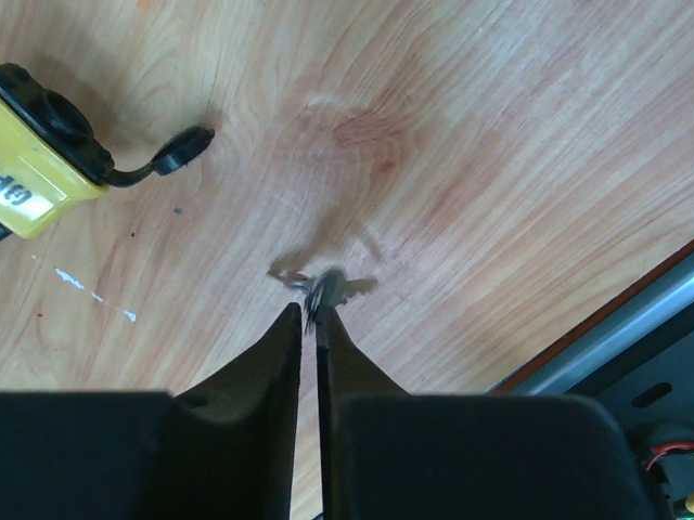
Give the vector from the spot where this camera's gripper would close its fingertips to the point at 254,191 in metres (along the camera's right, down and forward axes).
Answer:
(-0.024, -0.045, 0.028)

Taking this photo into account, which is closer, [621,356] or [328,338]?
[328,338]

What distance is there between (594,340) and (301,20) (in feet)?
0.531

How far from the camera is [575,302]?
0.591 ft

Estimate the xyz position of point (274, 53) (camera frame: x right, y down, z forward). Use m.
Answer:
(-0.024, -0.068, 0.152)

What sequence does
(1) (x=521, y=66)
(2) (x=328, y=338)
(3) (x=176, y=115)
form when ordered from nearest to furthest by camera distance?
(2) (x=328, y=338), (1) (x=521, y=66), (3) (x=176, y=115)

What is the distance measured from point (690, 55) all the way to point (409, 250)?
103 mm

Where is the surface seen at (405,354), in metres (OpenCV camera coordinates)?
(0.025, 0.041, 0.204)

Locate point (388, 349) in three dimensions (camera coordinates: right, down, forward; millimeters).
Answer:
(18, 39, 204)

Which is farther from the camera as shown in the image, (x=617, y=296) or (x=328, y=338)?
(x=617, y=296)

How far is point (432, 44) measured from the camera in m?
0.145

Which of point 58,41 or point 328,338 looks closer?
point 328,338

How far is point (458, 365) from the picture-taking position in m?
0.203

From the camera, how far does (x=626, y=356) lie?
0.609 feet

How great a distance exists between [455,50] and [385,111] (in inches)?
1.11

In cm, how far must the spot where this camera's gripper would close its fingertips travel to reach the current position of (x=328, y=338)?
3.6

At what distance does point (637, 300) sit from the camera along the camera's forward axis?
0.181 metres

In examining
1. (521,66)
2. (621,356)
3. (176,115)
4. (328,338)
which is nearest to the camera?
(328,338)

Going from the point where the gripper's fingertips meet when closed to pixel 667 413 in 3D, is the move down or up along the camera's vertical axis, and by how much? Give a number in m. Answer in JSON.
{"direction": "down", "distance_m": 0.043}

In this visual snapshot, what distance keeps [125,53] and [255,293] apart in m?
0.102

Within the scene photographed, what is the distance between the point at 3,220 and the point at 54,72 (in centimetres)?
5.8

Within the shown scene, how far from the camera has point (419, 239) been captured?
0.579 ft

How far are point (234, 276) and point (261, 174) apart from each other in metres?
0.048

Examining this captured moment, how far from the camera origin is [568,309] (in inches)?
7.16

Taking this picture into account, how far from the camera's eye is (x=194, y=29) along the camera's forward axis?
15.1 cm

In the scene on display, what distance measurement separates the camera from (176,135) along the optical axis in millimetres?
165

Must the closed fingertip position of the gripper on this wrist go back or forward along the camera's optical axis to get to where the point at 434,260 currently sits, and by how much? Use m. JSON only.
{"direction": "forward", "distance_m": 0.031}
